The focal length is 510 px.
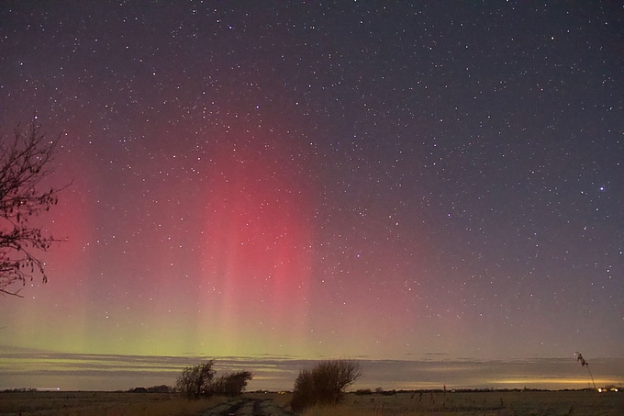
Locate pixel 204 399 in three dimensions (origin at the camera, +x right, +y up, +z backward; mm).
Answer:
(-12110, -21541, -57094)

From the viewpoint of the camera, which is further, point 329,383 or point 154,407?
point 329,383

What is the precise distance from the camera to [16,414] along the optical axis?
37.5 metres

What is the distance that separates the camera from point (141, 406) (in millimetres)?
31094

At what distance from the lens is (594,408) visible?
1437 inches

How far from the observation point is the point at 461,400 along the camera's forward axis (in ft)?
201

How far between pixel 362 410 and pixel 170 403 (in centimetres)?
1782

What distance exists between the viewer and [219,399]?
65438mm

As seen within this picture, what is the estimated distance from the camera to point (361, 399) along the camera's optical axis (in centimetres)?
7900

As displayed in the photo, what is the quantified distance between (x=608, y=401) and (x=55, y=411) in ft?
159

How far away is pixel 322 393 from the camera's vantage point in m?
37.9

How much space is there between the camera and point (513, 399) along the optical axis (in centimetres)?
6450

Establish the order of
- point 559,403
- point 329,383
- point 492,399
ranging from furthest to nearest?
point 492,399 → point 559,403 → point 329,383

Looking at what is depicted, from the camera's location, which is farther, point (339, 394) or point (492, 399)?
point (492, 399)

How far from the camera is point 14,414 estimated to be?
37125 mm

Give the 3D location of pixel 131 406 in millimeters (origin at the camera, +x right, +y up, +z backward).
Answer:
(-10858, -11935, -30609)

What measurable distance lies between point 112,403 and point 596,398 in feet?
191

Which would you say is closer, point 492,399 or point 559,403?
point 559,403

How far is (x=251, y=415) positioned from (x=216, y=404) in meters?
22.5

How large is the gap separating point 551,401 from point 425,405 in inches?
601

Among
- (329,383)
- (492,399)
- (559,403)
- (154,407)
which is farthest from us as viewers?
(492,399)

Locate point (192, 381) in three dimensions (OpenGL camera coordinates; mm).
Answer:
(-14584, -21122, -61906)

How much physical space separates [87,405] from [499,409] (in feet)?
140
